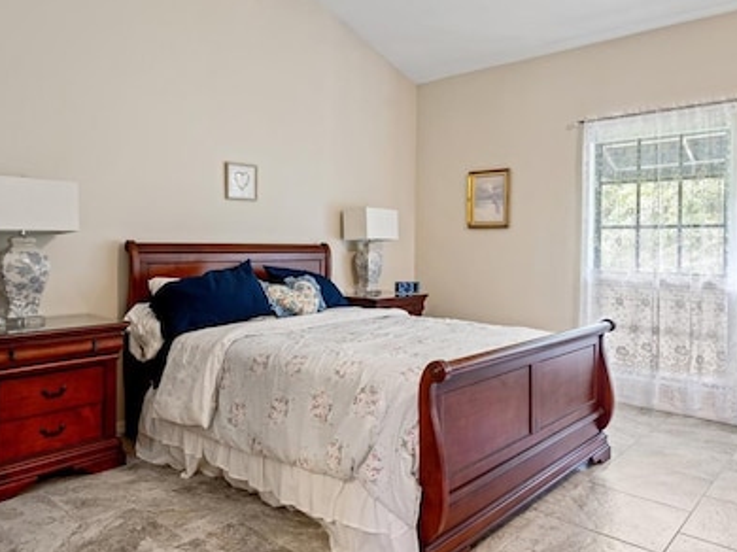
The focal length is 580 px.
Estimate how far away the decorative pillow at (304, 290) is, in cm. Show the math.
Edge pixels: (296, 275), (318, 312)
Real size ≈ 28.7 cm
Size in the image = sqrt((318 - 296)^2 + (312 - 275)^2) = 43 px
Distance = focal length * real size / size in the image = 580 * 28.7 / 43 = 387.1 cm
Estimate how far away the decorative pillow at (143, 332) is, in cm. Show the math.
Edge pixels: (138, 302), (148, 361)
Real size ≈ 33.3 cm
Size in the image = sqrt((148 - 138)^2 + (361 - 302)^2) = 60 px
Distance = focal length * real size / size in the image = 580 * 33.3 / 60 = 321.9 cm
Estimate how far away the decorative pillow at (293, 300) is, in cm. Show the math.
Edge pixels: (266, 297), (321, 297)
Real size ≈ 35.0 cm
Size in the image = 321 - 266 = 55 px
Distance = focal length * real size / size in the image = 580 * 35.0 / 55 = 369.1 cm
